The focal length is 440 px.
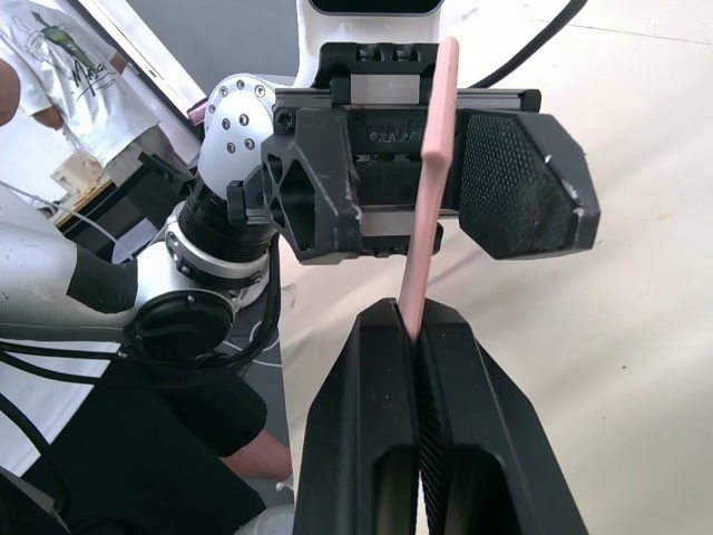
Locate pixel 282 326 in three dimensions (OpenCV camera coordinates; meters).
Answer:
(-0.064, 0.046, 0.370)

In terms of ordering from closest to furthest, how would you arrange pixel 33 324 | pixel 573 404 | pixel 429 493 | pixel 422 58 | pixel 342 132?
pixel 429 493 < pixel 342 132 < pixel 422 58 < pixel 573 404 < pixel 33 324

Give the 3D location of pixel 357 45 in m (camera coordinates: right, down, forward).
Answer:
(0.000, -0.063, 0.121)

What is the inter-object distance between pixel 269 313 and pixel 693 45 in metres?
0.35

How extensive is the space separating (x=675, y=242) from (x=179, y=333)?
28.9cm

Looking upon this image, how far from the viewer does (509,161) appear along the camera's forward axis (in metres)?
0.09

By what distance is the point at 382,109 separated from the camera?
4.79 inches

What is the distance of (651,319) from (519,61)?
13.5 centimetres

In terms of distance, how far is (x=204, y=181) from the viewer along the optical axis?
23.4cm

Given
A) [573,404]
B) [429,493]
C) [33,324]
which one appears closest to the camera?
[429,493]

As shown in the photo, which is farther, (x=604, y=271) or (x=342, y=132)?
(x=604, y=271)

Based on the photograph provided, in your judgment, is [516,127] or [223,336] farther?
[223,336]

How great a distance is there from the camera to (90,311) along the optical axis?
266mm

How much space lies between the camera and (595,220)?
2.65 inches

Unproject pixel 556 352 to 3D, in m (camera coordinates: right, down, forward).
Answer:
(0.097, 0.040, 0.215)

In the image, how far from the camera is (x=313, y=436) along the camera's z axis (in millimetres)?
64

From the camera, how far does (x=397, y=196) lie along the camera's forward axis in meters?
0.13

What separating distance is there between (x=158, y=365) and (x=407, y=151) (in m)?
0.26

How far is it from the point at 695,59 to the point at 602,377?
0.797ft

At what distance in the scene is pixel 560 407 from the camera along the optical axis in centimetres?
19.7

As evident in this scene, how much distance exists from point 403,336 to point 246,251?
21.7cm

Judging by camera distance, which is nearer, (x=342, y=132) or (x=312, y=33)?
(x=342, y=132)

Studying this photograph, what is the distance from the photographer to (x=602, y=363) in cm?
19.9
